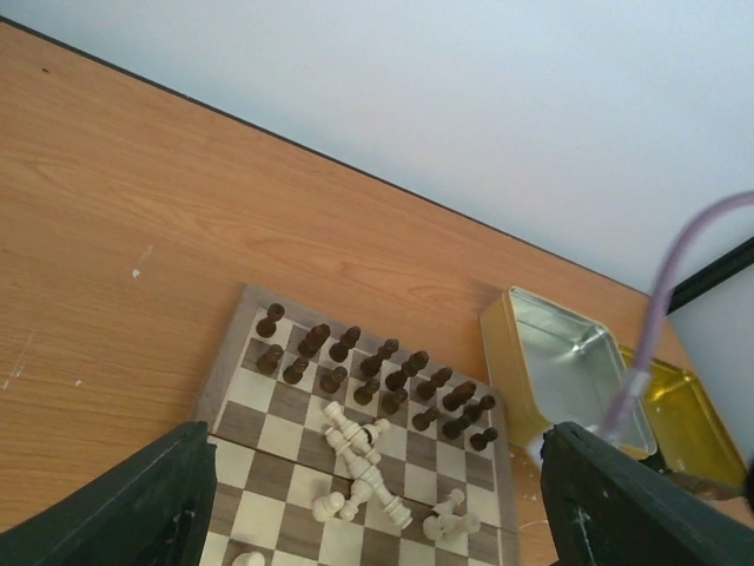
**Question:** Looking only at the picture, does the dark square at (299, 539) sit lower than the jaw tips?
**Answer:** yes

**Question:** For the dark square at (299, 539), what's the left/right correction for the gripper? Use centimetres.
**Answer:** left by 5.2 centimetres

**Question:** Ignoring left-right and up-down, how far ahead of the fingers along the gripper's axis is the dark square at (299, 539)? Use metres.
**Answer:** 0.134 metres

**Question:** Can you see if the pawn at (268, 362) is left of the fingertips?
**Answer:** yes

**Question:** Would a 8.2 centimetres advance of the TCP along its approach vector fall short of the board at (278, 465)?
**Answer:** yes

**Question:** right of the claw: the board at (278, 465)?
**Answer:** no

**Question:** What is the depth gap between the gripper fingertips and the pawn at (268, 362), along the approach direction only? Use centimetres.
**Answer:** 23.0 centimetres

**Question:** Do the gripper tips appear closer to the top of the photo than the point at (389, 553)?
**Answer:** yes

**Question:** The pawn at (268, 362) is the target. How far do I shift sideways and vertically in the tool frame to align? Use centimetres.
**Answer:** left by 8.7 centimetres, down by 13.5 centimetres

